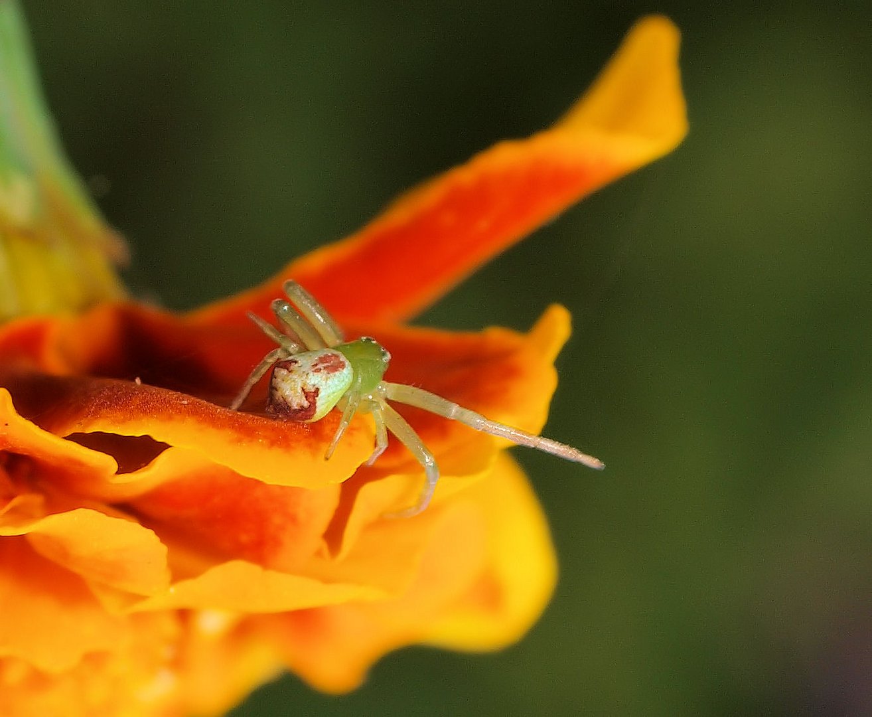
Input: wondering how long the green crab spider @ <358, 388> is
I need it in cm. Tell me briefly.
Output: 1.2 centimeters.
